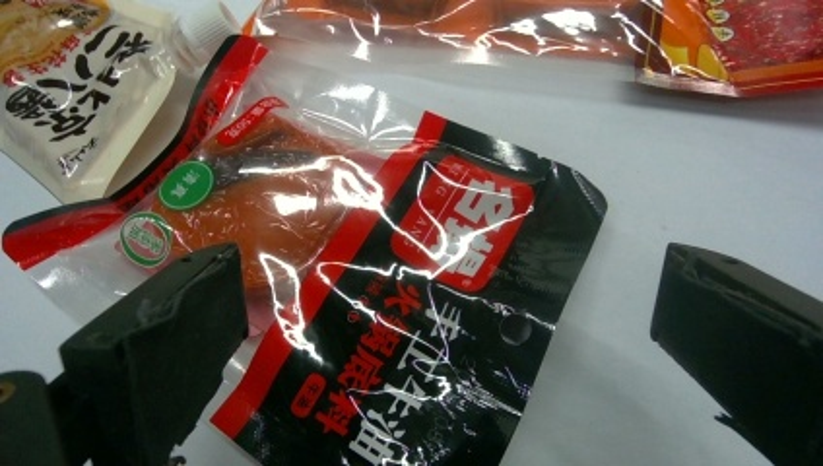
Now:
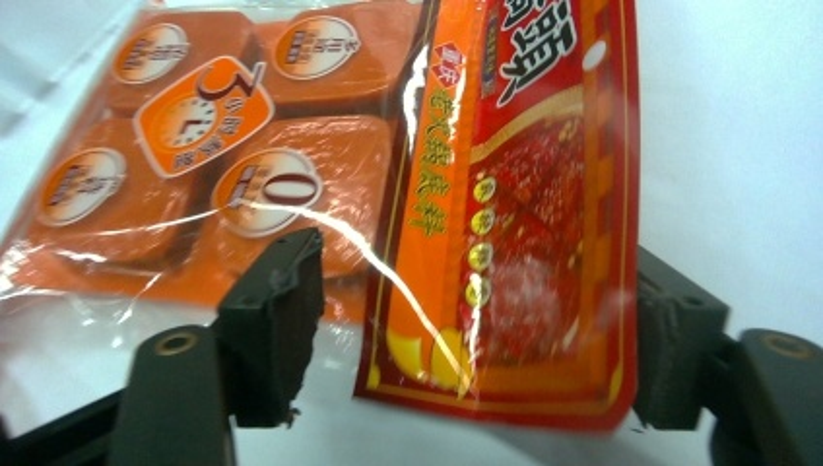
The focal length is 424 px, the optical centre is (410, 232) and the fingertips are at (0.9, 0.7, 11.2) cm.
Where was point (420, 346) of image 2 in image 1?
[687, 52]
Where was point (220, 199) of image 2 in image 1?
out of view
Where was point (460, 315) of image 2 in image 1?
[711, 41]
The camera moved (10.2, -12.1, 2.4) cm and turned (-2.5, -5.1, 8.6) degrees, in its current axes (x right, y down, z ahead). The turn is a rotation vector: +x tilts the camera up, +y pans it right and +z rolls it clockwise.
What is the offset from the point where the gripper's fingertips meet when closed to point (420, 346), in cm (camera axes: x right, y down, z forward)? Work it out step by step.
In image 1: (687, 52)
Lens distortion: small
Without the rotation = (687, 52) rotated by (2.5, 5.1, -8.6) degrees = (716, -29)
Shift in y = -29 - 346 = -375 px
Pixels from centre = -29 - 232 = -261 px
Depth = (focal length * move down - pixels from centre * move ahead) / shift = (424 * (-12.1) - (-261) * 2.4) / (-375) = (-5130.4 - (-626.4)) / (-375) = -4504 / (-375) = 12.0 cm
Right of the camera = (x - centre x) * depth / focal length = (420 - 410) * 12.0 / 424 = 0.3 cm
Down from the camera = (y - centre y) * depth / focal length = (346 - 232) * 12.0 / 424 = 3.2 cm
From the fingertips = (right, down, depth) - fingertips = (0.3, 3.2, 12.0) - (0.9, 0.7, 11.2) = (-0.6, 2.5, 0.8) cm
Would the fingertips close on that exact spot? no
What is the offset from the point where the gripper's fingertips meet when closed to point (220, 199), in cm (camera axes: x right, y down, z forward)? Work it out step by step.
In image 1: out of view, so can't triangulate
Depth by eye ~ 14.6 cm
Right of the camera = (x - centre x) * depth / focal length = (220 - 410) * 14.6 / 424 = -6.5 cm
Down from the camera = (y - centre y) * depth / focal length = (199 - 232) * 14.6 / 424 = -1.1 cm
From the fingertips = (right, down, depth) - fingertips = (-6.5, -1.1, 14.6) - (0.9, 0.7, 11.2) = (-7.4, -1.8, 3.4) cm
Would the fingertips close on that exact spot? no
